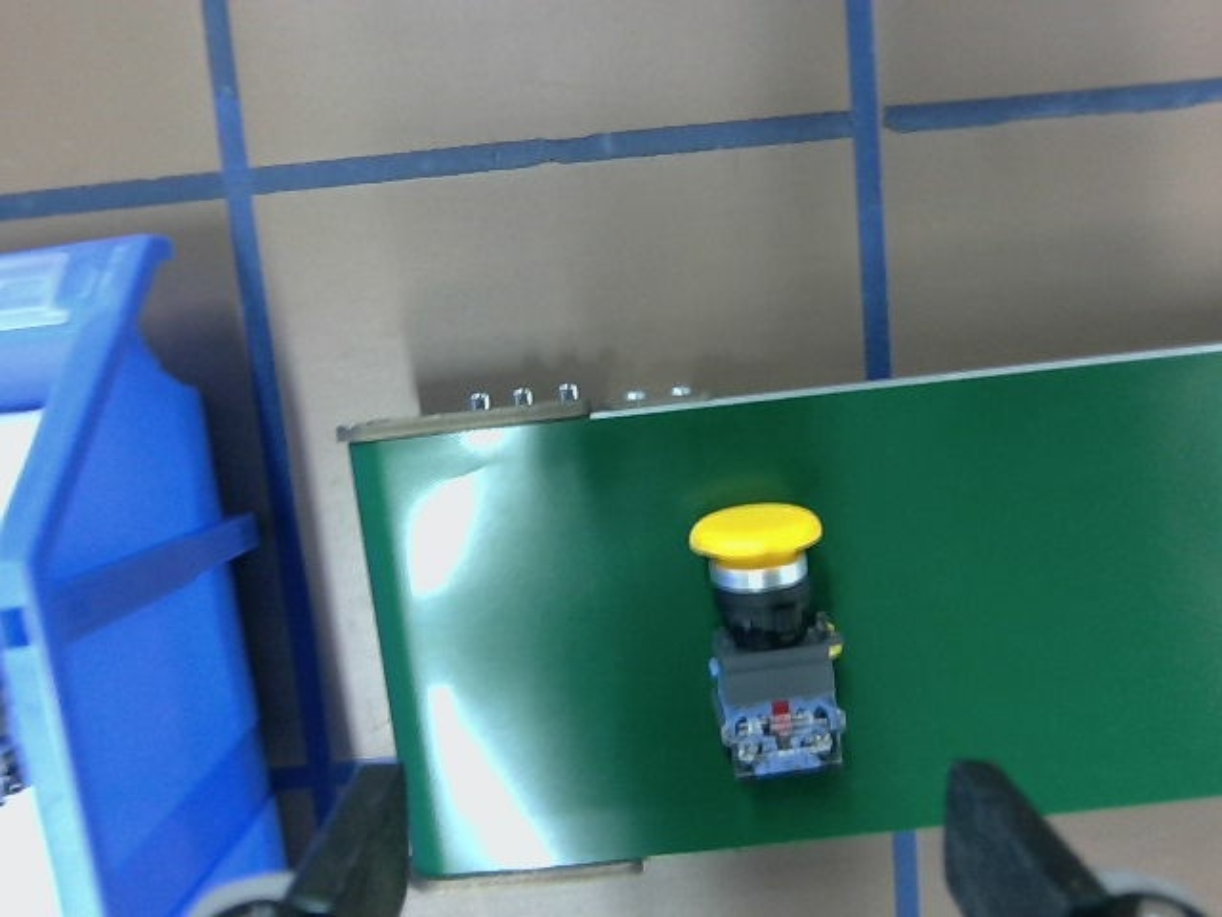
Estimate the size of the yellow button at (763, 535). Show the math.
Physical size ≈ 4.0 cm
Edges: (690, 535), (820, 535)
Apparent size = 820 − 690 = 130 px
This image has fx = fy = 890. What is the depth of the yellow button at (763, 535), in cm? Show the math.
Distance from the camera = focal length × physical size / apparent size = 890 × 4.0 / 130 = 27.4 cm
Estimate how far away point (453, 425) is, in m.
0.279
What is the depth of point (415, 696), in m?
0.292
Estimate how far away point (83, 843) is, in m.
0.225
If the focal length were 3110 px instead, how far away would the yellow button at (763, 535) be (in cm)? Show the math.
Distance from the camera = focal length × physical size / apparent size = 3110 × 4.0 / 130 = 95.7 cm
